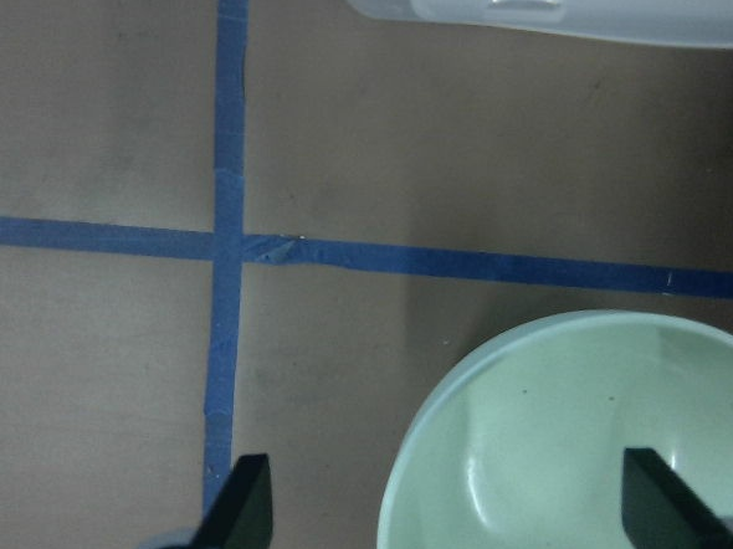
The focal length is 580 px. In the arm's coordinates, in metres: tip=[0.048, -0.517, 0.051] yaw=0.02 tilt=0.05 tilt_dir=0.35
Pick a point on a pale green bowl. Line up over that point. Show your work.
Pale green bowl: at (506, 467)
Spot straight below the gripper: (431, 419)
Error right in the image ≈ 0.029 m
Error up in the image ≈ -0.028 m
Image right, in the arm's axes = (cos(yaw), sin(yaw)) = (cos(0.02), sin(0.02)) = (1.000, 0.020)
Image up, in the arm's axes = (-sin(yaw), cos(yaw)) = (-0.020, 1.000)
Move = error right * image right + error up * image up = 0.029 * (1.000, 0.020) + (-0.028) * (-0.020, 1.000) = (0.030, -0.027) m
New position = tip + move = (0.048, -0.517) + (0.030, -0.027) = (0.078, -0.544) m
Distance to move = sqrt(0.030^2 + (-0.027)^2) = 0.040 m
Lined up before the move (within 0.02 m)? 0.040 >= 0.02, so no
